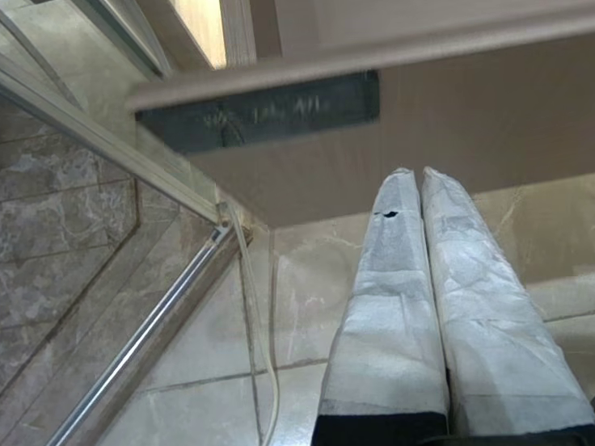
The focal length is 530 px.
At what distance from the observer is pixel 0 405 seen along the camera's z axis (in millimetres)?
648

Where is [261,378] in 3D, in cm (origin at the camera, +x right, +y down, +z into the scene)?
(-4.0, 18.2, 62.8)

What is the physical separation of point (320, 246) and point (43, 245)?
33.6cm

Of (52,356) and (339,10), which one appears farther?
(52,356)

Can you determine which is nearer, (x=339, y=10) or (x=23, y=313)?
(x=339, y=10)

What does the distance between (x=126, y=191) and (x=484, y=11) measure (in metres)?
0.47

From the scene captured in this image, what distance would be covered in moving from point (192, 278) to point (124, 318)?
9.1cm

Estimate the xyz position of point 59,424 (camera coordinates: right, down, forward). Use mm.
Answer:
(-261, 224, 628)

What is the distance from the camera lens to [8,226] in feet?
2.28

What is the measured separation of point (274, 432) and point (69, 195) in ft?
1.26

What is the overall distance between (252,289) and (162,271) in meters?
0.11

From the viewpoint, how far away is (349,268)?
0.64 metres

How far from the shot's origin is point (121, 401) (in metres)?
0.64

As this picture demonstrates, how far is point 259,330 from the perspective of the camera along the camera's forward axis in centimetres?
64.0

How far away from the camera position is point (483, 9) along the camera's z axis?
0.41m

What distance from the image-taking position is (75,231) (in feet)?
2.24

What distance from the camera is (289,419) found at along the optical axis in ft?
2.02

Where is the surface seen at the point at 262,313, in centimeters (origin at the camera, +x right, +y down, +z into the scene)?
(-4.0, 10.8, 64.4)

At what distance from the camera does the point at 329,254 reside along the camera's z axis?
0.65 meters

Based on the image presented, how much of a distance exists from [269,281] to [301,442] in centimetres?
18.9

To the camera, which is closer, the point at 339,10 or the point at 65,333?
the point at 339,10
